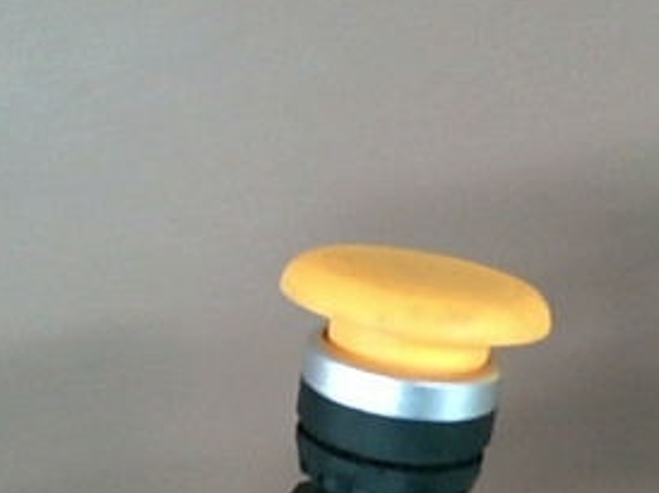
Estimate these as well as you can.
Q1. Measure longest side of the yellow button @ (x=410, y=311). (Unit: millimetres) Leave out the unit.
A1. 40

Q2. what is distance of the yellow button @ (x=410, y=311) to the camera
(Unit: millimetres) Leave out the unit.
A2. 132

